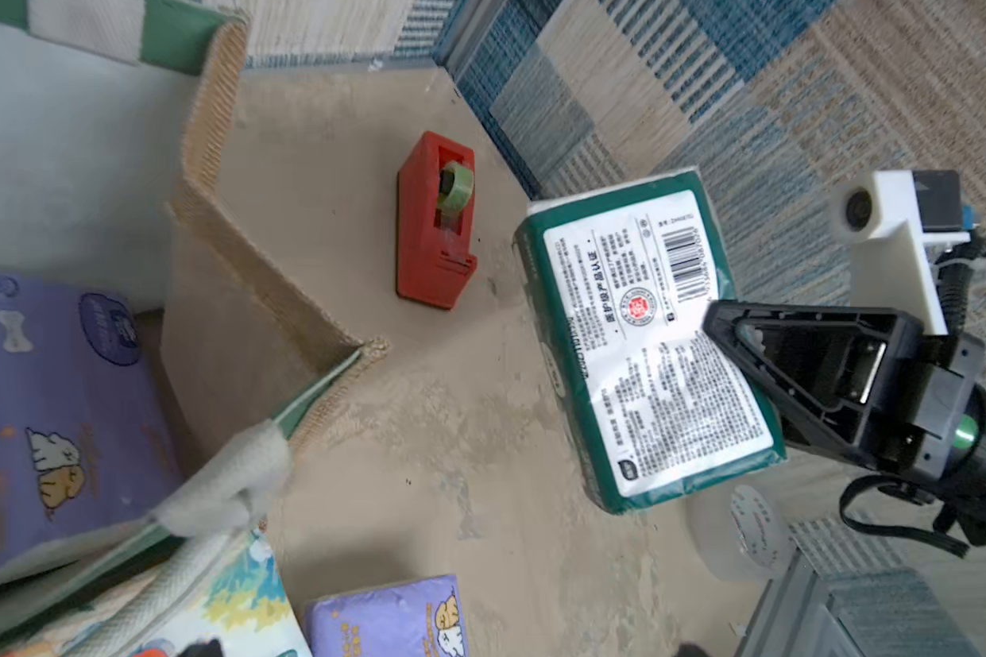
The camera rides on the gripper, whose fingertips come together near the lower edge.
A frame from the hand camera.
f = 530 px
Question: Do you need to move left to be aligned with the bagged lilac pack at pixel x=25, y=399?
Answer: yep

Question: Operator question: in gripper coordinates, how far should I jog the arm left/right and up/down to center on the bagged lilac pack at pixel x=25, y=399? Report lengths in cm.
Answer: 19.5 centimeters left; 5.0 centimeters down

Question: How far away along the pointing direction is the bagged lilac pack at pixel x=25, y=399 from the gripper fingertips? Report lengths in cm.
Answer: 14.2 centimeters

